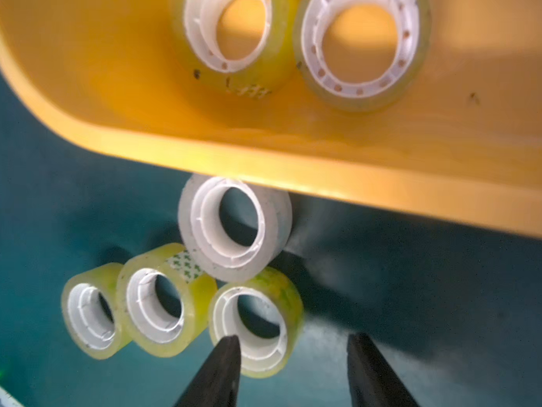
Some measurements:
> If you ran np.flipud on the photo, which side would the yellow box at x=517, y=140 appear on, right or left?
right
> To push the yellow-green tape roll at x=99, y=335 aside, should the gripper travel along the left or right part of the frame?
left
